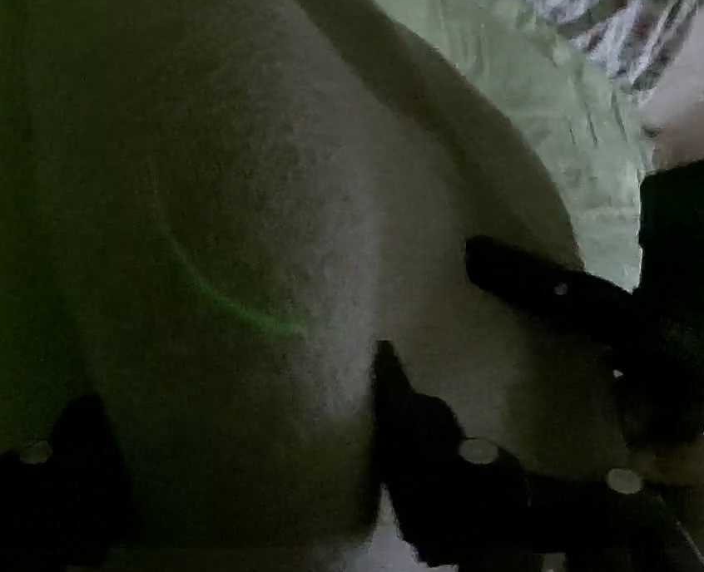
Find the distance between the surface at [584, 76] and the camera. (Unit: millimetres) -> 673 mm
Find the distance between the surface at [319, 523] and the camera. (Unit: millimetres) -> 92 mm
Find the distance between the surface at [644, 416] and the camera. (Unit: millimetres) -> 176 mm
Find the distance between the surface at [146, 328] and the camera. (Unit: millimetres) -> 93 mm
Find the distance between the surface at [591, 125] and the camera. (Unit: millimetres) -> 597 mm
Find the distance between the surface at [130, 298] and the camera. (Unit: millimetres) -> 94 mm
